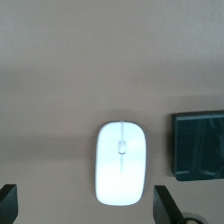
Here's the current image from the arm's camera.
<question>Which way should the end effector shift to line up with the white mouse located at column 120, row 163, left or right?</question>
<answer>right</answer>
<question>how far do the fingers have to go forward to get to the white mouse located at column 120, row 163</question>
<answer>Approx. 10.2 cm.</answer>
